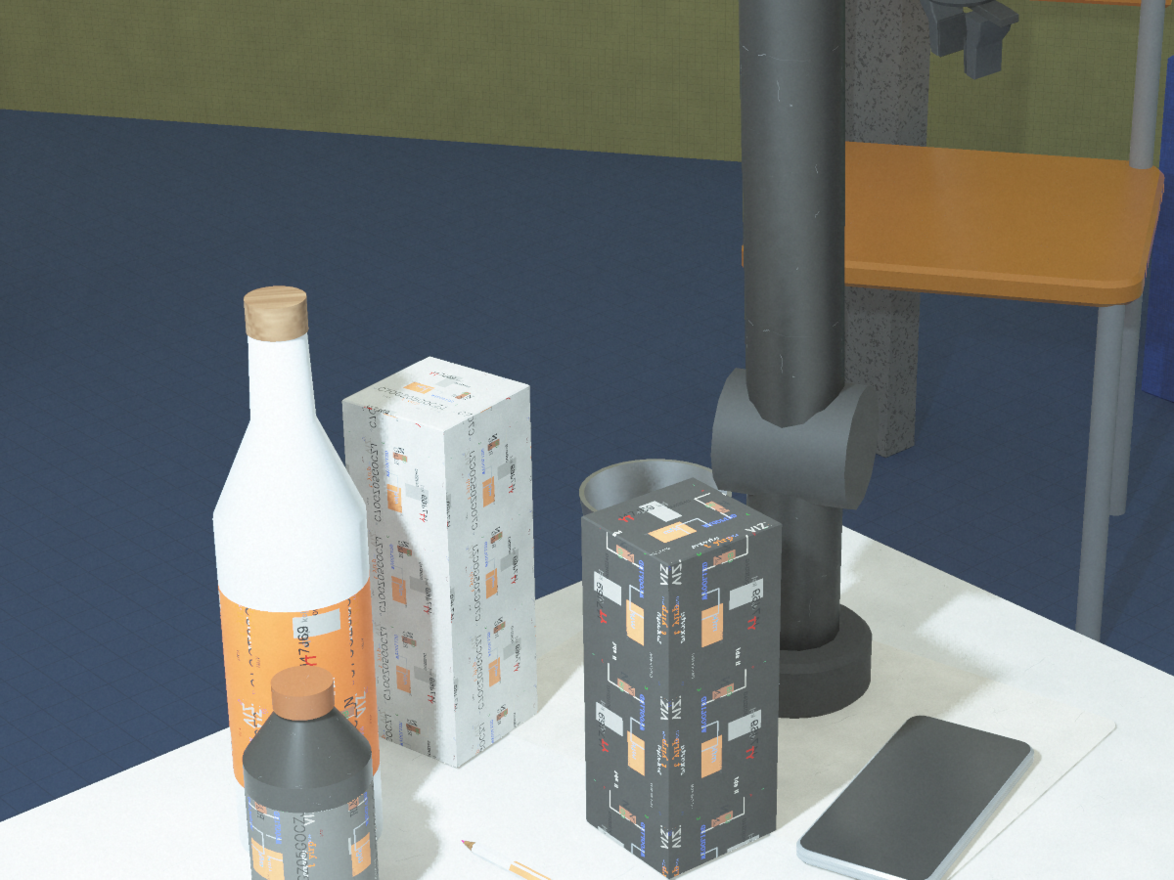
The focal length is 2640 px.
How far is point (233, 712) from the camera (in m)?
1.34
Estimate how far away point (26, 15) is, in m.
4.87
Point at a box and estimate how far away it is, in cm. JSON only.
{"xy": [447, 553], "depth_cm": 138.8}
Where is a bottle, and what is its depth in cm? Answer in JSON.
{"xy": [309, 786], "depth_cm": 125.4}
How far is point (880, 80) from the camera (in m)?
3.30
